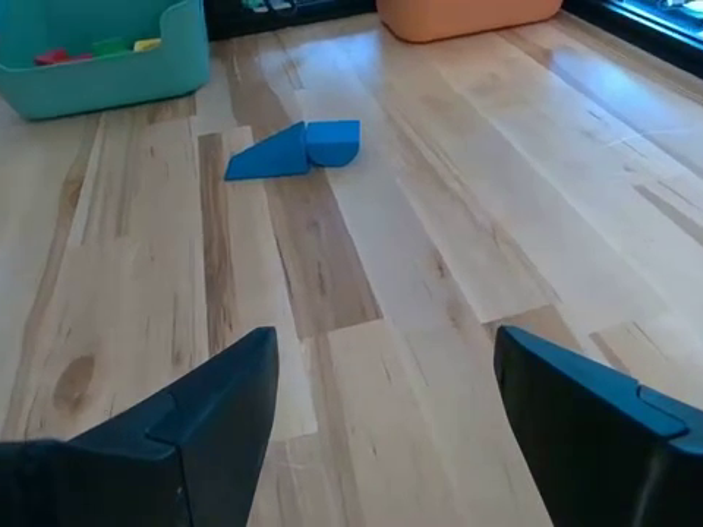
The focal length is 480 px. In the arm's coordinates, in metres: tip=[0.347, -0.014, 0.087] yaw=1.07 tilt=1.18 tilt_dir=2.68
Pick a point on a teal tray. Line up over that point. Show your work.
Teal tray: at (90, 66)
Spot straight below the gripper: (402, 508)
Error right in the image ≈ -0.236 m
Error up in the image ≈ 0.347 m
Image right, in the arm's axes = (cos(yaw), sin(yaw)) = (cos(1.07), sin(1.07)) = (0.480, 0.877)
Image up, in the arm's axes = (-sin(yaw), cos(yaw)) = (-0.877, 0.480)
Move = error right * image right + error up * image up = -0.236 * (0.480, 0.877) + 0.347 * (-0.877, 0.480) = (-0.418, -0.040) m
Target = tip + move = (0.347, -0.014) + (-0.418, -0.040) = (-0.071, -0.054) m
Distance to move = sqrt((-0.418)^2 + (-0.040)^2) = 0.420 m
Lined up already (within 0.02 m)? 0.420 >= 0.02, so no
